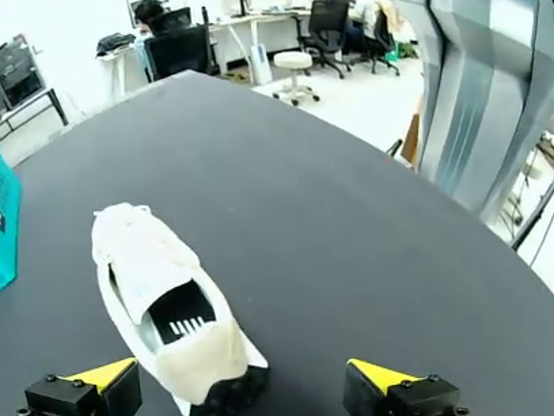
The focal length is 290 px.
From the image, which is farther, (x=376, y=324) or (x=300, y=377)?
(x=376, y=324)

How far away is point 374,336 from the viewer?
260 mm

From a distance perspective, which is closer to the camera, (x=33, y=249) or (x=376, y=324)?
(x=376, y=324)

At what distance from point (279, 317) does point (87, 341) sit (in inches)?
8.89

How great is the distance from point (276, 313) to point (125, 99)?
34.70 inches

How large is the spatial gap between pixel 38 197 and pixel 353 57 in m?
3.878

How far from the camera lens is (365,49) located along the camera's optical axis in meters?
3.175

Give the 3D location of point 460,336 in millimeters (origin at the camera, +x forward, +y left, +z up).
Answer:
(251, -213, -131)

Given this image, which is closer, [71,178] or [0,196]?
[0,196]

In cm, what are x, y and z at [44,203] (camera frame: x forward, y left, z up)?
(45.4, 47.7, 3.2)

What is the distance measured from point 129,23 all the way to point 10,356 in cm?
313.2

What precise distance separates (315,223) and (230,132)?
0.955 ft

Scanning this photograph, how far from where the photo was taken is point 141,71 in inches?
97.07

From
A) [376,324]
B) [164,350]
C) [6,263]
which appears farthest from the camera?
[6,263]

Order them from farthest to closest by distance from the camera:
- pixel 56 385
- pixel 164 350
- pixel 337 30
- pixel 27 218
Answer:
pixel 337 30 → pixel 27 218 → pixel 164 350 → pixel 56 385

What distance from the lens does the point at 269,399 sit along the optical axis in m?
0.217

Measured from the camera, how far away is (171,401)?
21.1 cm

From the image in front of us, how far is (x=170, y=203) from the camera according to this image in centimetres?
41.6

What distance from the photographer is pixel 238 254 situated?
0.340 m

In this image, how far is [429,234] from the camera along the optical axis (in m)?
0.358

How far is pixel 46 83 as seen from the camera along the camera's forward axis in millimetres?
1749

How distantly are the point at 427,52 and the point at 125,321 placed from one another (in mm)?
814

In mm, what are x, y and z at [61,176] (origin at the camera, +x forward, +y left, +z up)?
(518, 480, 95)
